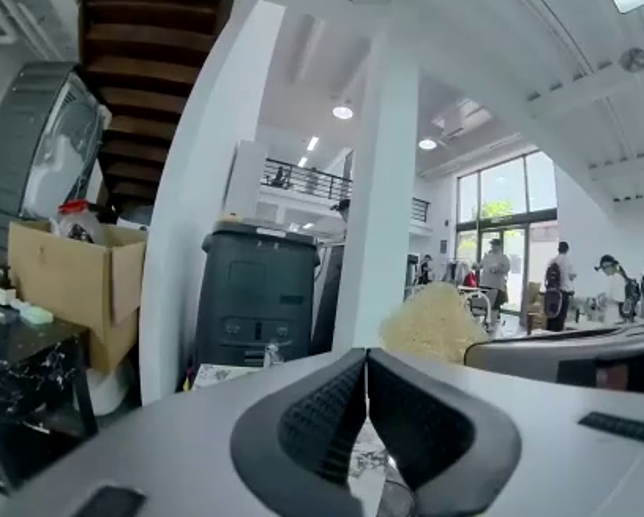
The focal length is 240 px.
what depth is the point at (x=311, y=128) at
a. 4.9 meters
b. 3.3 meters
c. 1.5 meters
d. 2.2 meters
a.
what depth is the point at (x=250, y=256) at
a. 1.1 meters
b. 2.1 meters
a.
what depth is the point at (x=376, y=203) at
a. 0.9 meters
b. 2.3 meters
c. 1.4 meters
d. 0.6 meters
a.
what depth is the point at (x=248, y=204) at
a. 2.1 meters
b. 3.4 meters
a.
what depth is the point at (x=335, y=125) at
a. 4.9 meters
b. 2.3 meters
a.
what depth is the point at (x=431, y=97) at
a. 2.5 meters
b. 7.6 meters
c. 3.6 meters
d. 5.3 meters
c.
